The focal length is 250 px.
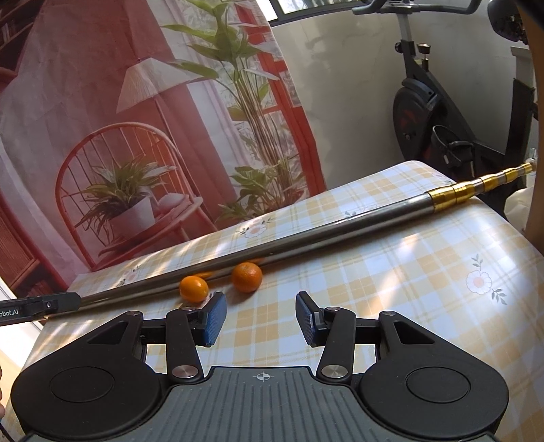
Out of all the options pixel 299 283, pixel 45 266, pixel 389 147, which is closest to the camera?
pixel 299 283

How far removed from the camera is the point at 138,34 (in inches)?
19.51

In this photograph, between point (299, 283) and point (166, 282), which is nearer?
point (299, 283)

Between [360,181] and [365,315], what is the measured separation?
0.28 metres

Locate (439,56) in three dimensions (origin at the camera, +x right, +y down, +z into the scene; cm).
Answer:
(76.8, -78.1, 66.9)

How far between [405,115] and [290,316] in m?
1.12

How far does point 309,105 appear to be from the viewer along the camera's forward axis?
1150mm

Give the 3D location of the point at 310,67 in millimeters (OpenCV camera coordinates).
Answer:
(251, -851, 1045)

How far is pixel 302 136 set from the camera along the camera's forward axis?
88.5cm

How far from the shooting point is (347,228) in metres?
0.29

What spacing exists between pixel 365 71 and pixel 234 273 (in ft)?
4.20

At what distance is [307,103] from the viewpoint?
114.4 centimetres

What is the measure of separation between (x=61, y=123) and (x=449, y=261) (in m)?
0.86

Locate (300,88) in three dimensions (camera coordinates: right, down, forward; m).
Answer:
(0.201, -0.748, 1.106)

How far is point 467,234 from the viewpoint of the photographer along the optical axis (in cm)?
22.4

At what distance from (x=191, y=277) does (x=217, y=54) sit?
2.337 ft

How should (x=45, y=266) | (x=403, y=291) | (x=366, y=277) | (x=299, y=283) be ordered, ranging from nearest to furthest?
(x=403, y=291), (x=366, y=277), (x=299, y=283), (x=45, y=266)

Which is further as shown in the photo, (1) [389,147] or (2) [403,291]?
(1) [389,147]

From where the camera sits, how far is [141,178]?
0.66 meters

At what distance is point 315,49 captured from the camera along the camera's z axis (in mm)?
994

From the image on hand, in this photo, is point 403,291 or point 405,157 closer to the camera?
point 403,291

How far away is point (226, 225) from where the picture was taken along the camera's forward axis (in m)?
0.87

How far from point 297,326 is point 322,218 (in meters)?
0.19
